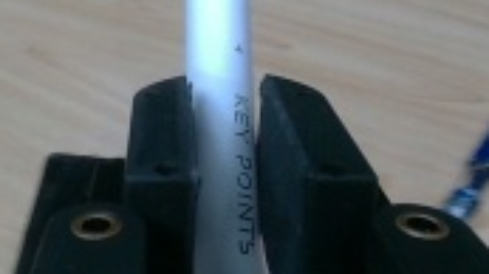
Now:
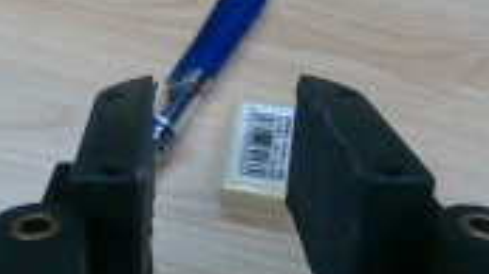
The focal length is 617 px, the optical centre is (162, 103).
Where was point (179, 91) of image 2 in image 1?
[479, 173]
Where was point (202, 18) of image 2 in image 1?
out of view
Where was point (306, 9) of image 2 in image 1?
out of view
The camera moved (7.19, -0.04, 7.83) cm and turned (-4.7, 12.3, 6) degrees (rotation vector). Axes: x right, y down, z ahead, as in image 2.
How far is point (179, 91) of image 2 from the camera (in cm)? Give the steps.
In image 1: (479, 173)
Lens distortion: small
Corrected for the turn = (479, 173) rotated by (4.7, -12.3, -6) degrees = (328, 94)
Shift in x = 328 − 179 = 149 px
Pixels from centre = 328 − 162 = 166 px
Depth = (focal length × move right − pixels from centre × move ahead) ÷ shift = (617 × 7.19 − 166 × 7.83) ÷ 149 = (4436.23 − 1299.78) ÷ 149 = 3136.45 ÷ 149 = 21.0 cm
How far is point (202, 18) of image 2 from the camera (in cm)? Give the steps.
In image 1: out of view, so can't triangulate
Depth ≈ 23.1 cm
